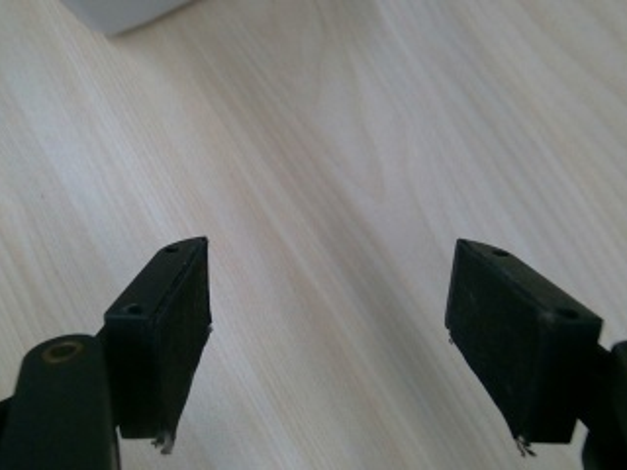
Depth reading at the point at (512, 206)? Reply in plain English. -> Somewhere near 20.6 centimeters.
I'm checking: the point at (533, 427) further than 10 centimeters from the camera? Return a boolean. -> false
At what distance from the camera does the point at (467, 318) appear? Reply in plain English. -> It's 9.5 centimeters away.
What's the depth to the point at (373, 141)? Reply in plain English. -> Approximately 20.5 centimeters.
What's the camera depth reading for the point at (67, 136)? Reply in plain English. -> Close to 20.1 centimeters.
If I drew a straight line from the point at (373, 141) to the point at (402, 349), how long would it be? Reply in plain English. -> Just about 9.9 centimeters.
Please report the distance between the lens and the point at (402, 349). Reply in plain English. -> Around 20.2 centimeters.
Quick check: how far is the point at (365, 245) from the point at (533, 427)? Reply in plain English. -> Best guess: 13.4 centimeters.
